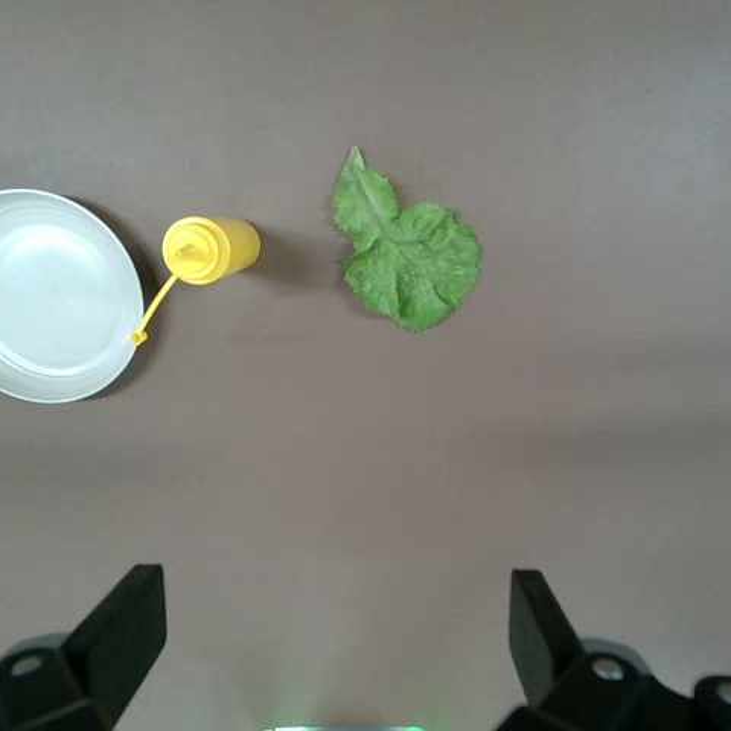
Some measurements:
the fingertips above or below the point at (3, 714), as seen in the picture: above
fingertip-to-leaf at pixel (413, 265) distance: 0.41 metres
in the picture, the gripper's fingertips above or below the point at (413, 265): below
